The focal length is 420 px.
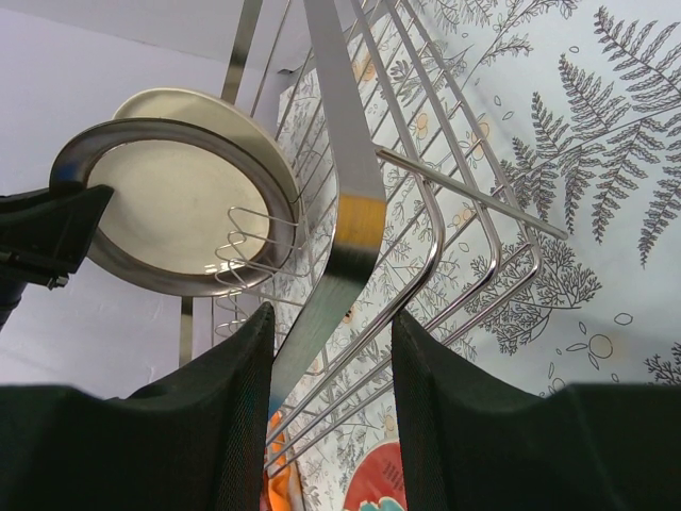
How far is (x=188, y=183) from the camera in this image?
387 millimetres

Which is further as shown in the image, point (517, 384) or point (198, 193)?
point (198, 193)

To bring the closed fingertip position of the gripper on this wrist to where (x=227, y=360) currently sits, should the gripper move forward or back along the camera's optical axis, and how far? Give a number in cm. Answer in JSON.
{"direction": "back", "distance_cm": 5.5}

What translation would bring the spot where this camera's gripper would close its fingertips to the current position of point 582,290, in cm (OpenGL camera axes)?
(9.7, 0.7, -1.5)

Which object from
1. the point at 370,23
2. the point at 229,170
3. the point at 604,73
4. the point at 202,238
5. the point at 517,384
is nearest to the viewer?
the point at 604,73

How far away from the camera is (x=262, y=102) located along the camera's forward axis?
2.051 ft

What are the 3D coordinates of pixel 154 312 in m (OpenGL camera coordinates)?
(-0.269, -0.075, -0.601)

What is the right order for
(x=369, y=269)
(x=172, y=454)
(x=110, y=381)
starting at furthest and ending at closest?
(x=110, y=381) > (x=369, y=269) > (x=172, y=454)

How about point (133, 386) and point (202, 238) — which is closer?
point (202, 238)

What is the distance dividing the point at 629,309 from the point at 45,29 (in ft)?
2.164

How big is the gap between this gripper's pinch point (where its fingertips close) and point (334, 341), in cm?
22.1

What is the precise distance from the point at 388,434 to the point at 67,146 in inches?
13.31

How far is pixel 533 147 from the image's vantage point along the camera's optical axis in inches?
7.49

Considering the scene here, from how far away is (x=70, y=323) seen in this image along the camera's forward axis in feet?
1.838

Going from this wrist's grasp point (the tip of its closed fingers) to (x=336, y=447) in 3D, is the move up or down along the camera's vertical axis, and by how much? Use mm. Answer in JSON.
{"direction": "down", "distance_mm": 142}

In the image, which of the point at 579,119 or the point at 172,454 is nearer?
the point at 172,454

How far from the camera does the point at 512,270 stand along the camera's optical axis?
0.198m

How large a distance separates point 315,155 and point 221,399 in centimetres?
38.9

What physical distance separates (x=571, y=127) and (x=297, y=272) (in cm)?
33.3

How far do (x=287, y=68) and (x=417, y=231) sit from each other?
43.4 centimetres

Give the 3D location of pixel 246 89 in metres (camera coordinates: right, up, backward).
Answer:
(-0.138, 0.248, -0.608)

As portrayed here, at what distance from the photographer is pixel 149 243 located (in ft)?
1.428

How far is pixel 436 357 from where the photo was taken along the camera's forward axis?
0.316ft

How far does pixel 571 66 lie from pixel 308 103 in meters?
0.341

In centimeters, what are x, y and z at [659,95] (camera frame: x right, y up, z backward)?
(11.1, 5.7, -14.4)

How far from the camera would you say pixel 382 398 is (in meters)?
0.296

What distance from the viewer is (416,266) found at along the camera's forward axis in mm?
268
